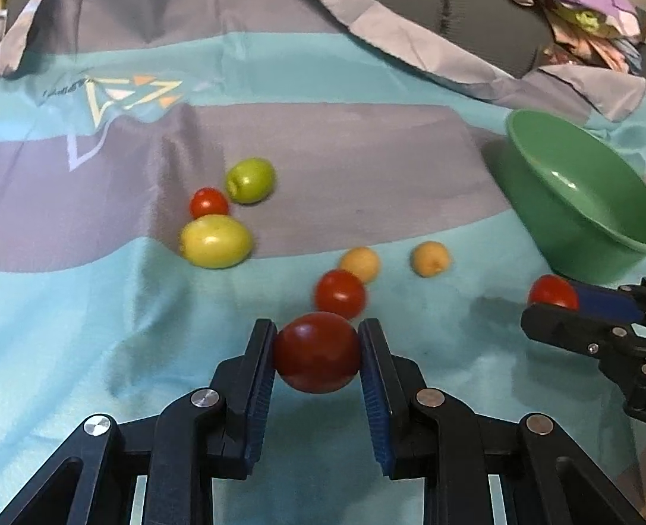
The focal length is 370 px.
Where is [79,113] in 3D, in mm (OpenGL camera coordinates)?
(-262, 155, -306)

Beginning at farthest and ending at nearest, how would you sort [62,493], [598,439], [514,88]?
[514,88], [598,439], [62,493]

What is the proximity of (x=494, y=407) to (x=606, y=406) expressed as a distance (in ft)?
0.344

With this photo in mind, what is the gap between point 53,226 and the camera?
224 mm

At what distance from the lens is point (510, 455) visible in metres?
0.065

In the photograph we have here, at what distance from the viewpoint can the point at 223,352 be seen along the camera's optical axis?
0.192 metres

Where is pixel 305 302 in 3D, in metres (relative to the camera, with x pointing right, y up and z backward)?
(-0.011, -0.025, -0.230)

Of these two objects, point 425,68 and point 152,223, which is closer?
point 152,223

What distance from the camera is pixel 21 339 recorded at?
0.545ft

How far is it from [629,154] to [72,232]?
2.768 feet

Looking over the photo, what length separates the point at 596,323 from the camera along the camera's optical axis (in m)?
0.121

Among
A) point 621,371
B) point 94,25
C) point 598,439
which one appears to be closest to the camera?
point 621,371

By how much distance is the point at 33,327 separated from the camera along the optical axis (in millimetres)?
174

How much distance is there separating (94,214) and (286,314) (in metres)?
0.164

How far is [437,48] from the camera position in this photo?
480mm

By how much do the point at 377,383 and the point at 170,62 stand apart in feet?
1.611

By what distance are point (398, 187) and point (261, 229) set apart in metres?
0.122

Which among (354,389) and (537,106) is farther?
(537,106)

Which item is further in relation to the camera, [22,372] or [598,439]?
[598,439]

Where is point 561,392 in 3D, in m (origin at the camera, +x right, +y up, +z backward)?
(0.155, -0.088, -0.192)

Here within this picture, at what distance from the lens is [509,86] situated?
463 mm

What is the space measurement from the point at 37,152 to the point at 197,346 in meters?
0.268

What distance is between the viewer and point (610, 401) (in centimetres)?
18.8
